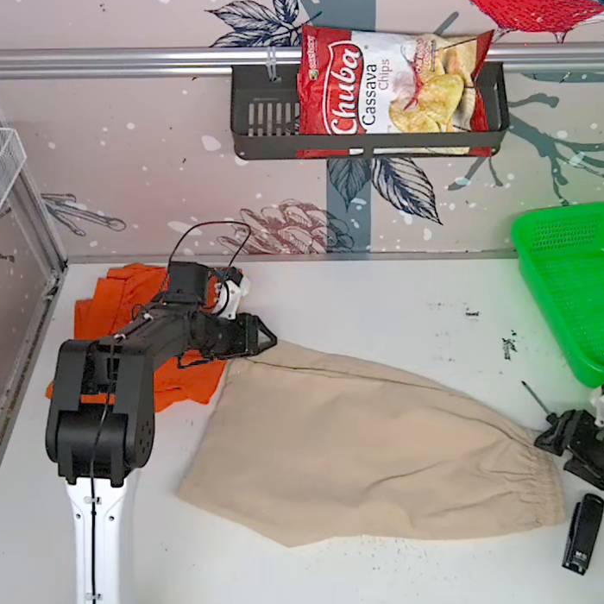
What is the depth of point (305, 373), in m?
1.048
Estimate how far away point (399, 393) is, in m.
1.011
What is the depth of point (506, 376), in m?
1.061
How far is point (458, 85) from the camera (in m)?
0.880
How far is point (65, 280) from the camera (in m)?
1.228
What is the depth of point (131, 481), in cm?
64.1
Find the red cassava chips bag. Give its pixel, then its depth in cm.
(349, 81), 88.9 cm
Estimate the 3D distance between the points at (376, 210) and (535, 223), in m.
0.301
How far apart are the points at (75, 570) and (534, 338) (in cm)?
81.2
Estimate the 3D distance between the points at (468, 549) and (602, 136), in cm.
72.4
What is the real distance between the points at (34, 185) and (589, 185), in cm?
101.9
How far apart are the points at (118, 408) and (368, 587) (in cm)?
44.2
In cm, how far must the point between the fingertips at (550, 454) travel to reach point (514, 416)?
7.9
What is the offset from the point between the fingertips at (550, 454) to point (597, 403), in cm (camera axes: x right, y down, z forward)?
5.4, -8.2, -3.7
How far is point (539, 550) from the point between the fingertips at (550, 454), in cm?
14.9
